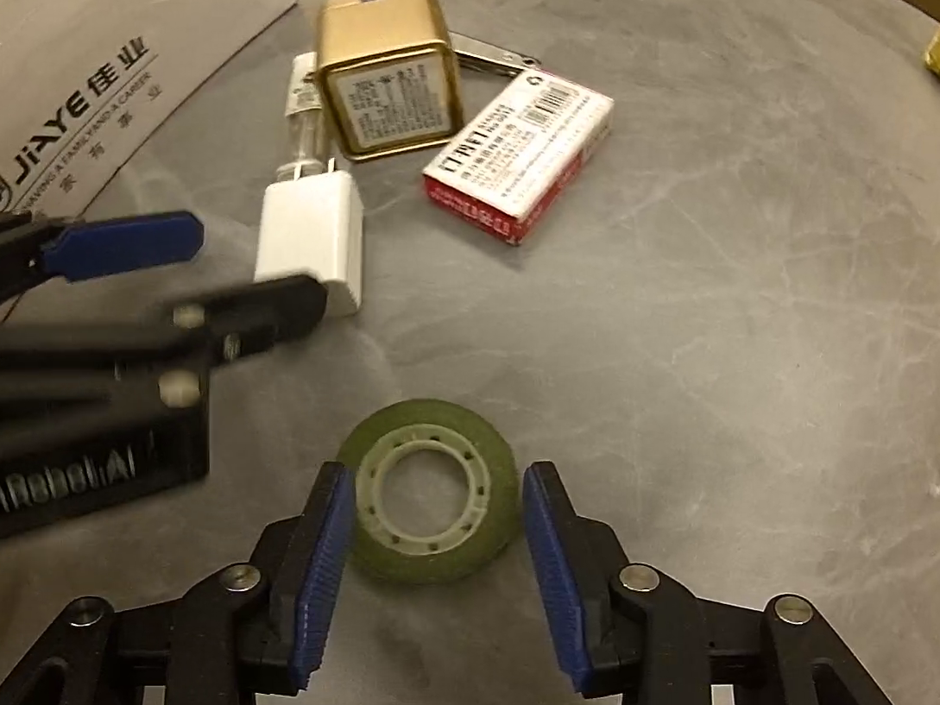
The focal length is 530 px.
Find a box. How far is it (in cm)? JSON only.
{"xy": [514, 158], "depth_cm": 16.4}
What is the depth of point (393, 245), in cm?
17.4
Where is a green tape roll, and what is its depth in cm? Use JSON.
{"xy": [398, 431], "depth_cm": 13.7}
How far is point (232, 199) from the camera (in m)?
0.197
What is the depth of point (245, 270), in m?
0.180
